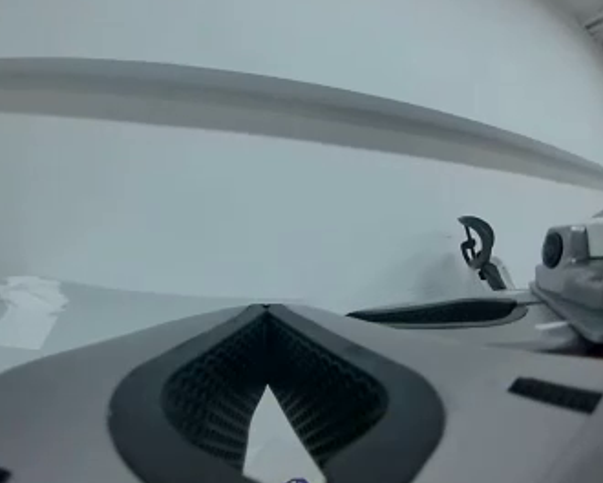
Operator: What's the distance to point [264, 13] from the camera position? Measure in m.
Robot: 0.728 meters.
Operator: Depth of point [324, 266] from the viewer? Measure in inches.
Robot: 41.8 inches.
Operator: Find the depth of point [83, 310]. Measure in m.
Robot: 0.606 meters.
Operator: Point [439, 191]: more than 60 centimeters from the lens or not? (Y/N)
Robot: Y.
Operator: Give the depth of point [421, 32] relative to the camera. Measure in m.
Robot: 0.944 meters.
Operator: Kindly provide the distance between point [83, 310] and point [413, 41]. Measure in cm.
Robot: 150.5 centimeters.
